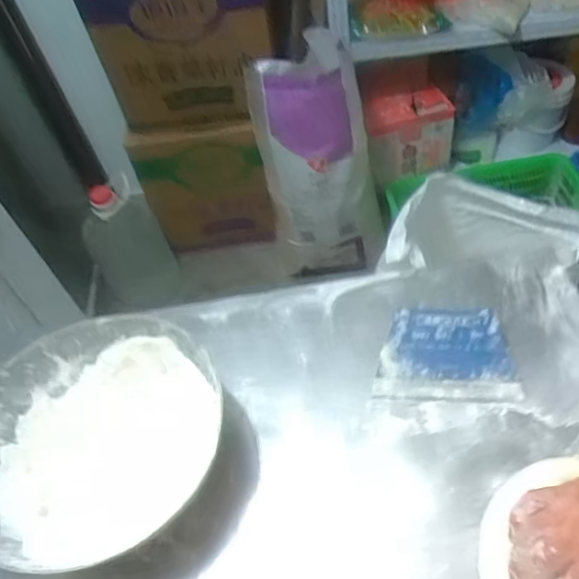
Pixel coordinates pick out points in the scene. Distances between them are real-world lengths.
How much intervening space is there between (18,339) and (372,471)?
515 mm

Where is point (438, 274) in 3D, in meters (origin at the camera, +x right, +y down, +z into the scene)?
(0.202, -0.020, 0.721)

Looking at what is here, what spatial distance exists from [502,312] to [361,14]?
99.2cm

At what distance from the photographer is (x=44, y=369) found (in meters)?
0.637

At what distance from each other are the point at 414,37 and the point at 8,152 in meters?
1.209

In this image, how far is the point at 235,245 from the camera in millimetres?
1784

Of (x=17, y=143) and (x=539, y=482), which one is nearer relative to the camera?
(x=539, y=482)

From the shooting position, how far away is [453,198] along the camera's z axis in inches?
36.97

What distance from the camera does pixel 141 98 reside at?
4.805ft

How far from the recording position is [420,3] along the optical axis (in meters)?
1.493

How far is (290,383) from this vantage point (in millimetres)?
658

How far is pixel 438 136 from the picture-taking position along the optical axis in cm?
167.7

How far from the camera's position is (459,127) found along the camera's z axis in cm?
171.9

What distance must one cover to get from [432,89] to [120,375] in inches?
53.27

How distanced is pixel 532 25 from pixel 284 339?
4.133ft

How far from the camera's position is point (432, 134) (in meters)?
1.673

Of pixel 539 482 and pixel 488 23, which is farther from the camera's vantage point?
pixel 488 23

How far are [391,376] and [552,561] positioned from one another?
0.270 metres

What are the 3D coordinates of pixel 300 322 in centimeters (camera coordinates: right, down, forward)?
(1.8, 4.2, 70.7)

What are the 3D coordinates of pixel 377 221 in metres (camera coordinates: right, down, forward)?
(0.269, -0.205, 1.645)

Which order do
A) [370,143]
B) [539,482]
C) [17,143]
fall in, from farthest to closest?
1. [17,143]
2. [370,143]
3. [539,482]

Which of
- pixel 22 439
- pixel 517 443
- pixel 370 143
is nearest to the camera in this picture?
pixel 517 443
